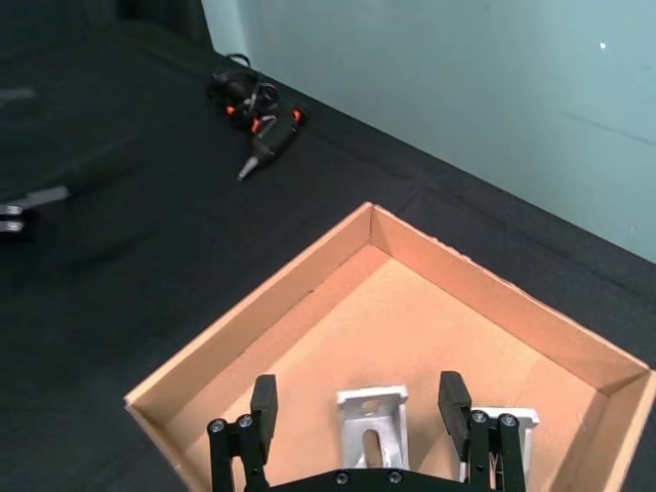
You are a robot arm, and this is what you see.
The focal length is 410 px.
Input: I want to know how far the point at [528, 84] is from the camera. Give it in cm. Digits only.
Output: 56.3
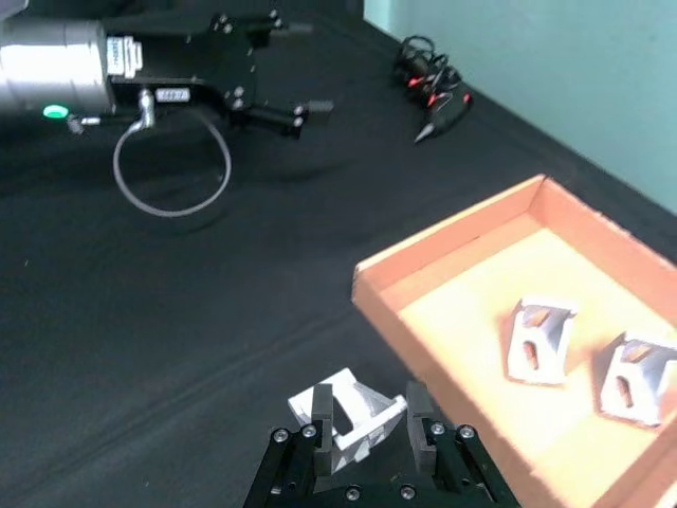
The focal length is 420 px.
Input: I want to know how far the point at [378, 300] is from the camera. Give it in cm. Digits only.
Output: 27.4
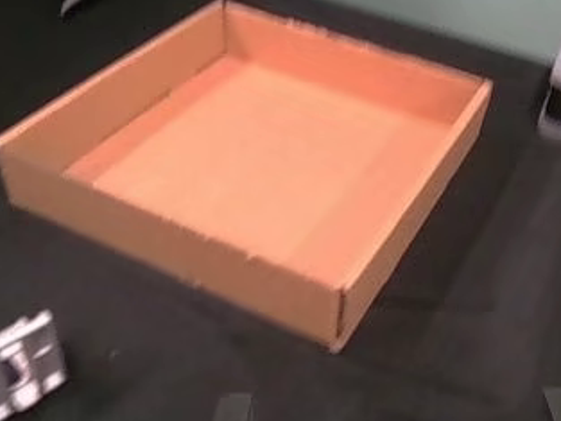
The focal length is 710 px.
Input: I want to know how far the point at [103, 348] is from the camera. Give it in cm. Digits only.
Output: 32.1
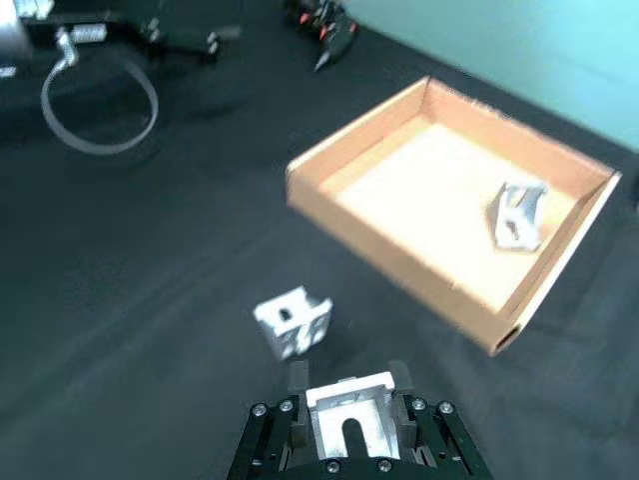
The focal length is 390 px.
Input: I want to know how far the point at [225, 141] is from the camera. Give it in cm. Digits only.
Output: 38.1
